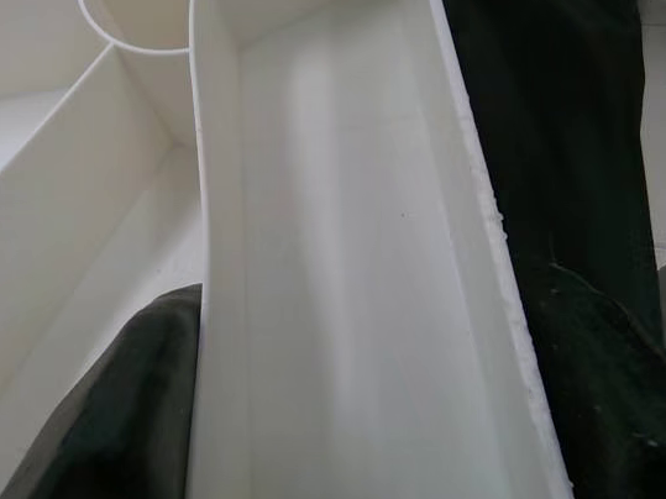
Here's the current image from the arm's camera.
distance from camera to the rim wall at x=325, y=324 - 4 in.
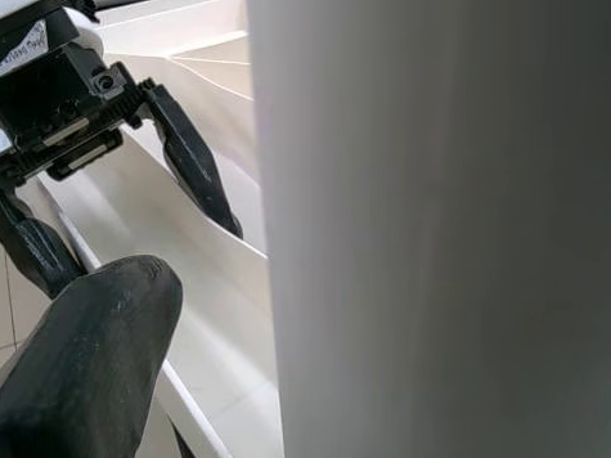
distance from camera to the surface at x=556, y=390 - 3 in.
